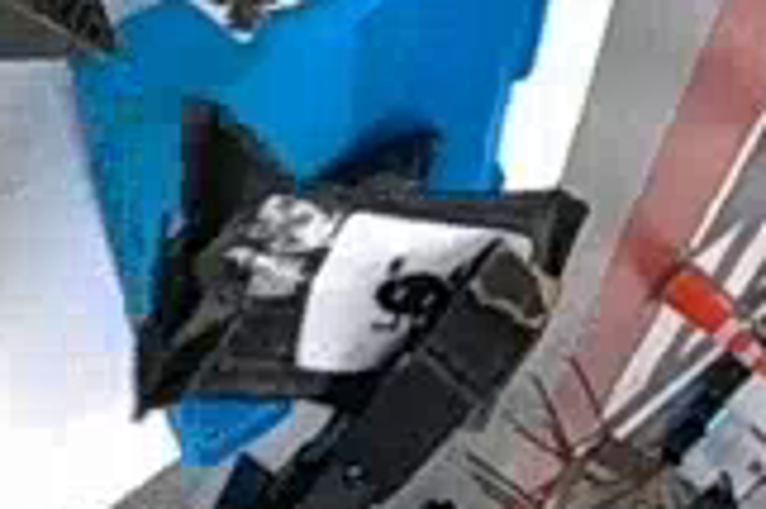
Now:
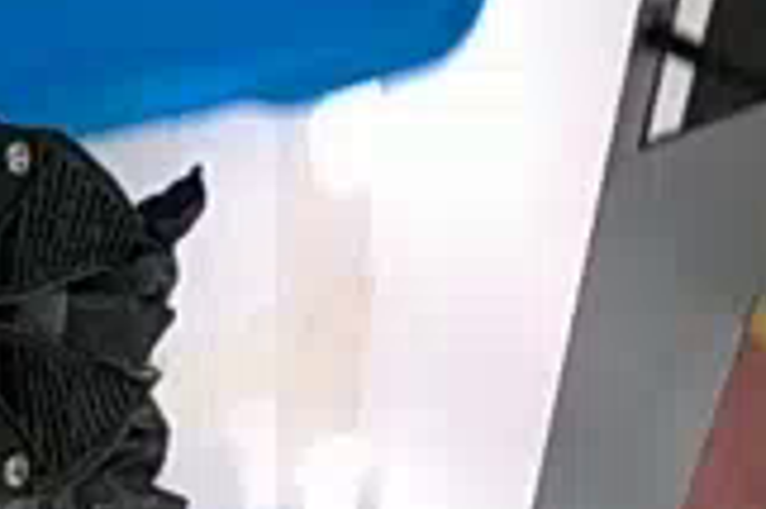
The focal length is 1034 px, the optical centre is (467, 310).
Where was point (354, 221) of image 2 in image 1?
out of view
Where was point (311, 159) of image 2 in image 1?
out of view
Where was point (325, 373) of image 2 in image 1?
out of view
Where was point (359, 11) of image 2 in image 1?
out of view
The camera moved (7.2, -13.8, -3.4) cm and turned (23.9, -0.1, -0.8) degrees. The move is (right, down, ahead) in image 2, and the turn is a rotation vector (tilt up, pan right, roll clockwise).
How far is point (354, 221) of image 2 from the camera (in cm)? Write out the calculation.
Same point in image 1: out of view, so can't triangulate
Depth ≈ 44.6 cm
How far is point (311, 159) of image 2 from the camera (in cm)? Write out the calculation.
Same point in image 1: out of view, so can't triangulate
Depth ≈ 41.1 cm
